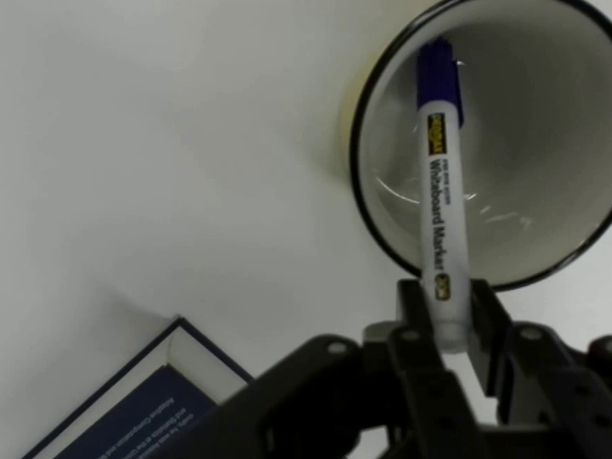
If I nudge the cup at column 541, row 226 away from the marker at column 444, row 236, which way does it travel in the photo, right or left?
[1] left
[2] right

[2] right

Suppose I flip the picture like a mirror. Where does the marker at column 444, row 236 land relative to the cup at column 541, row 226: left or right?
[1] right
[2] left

[1] right

